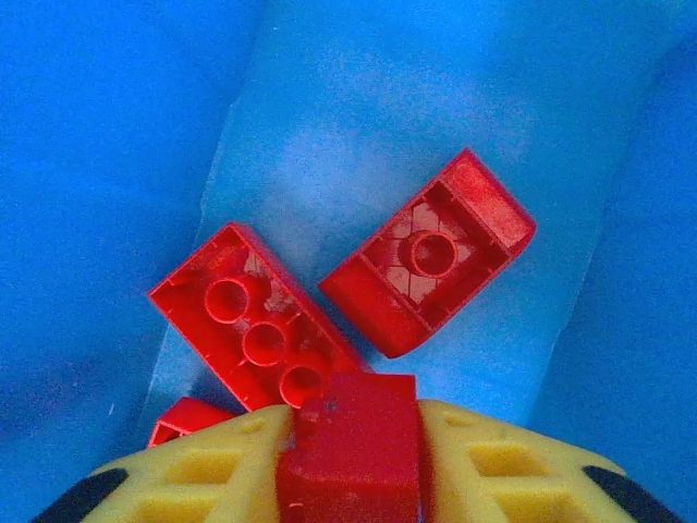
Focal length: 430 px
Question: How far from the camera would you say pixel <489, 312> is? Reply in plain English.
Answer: About 14.0 cm from the camera.

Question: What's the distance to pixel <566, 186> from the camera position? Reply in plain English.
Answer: Roughly 13.8 cm from the viewpoint.

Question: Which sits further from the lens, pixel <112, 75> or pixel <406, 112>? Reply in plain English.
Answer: Pixel <406, 112> is further away.

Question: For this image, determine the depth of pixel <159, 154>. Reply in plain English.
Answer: Looks like 10.8 cm.

